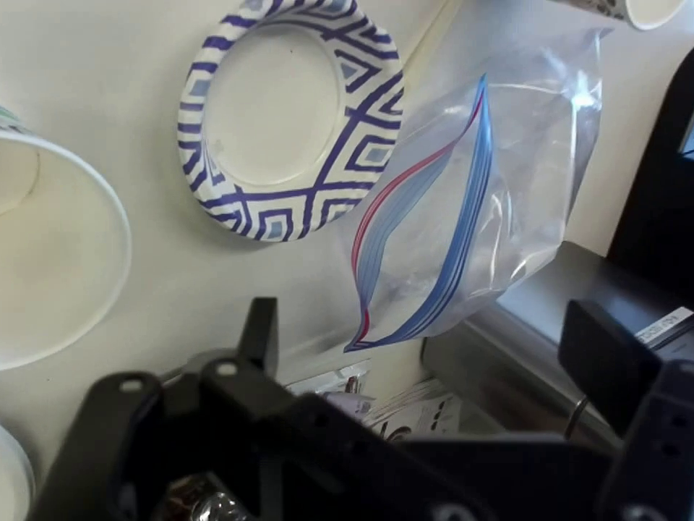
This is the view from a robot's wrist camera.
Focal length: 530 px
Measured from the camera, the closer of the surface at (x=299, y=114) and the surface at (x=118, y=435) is the surface at (x=118, y=435).
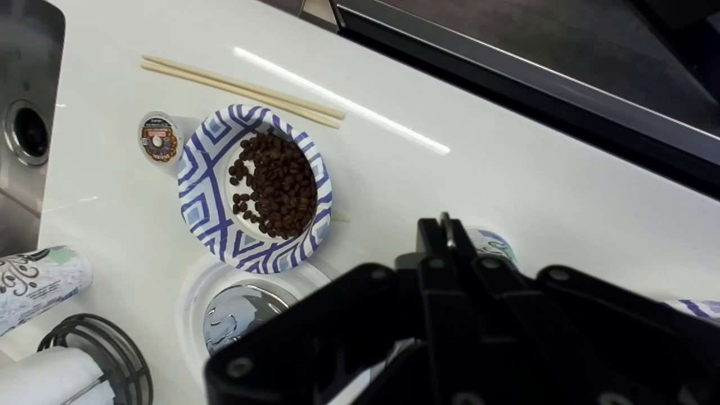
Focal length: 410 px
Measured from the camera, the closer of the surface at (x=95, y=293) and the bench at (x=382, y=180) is the bench at (x=382, y=180).
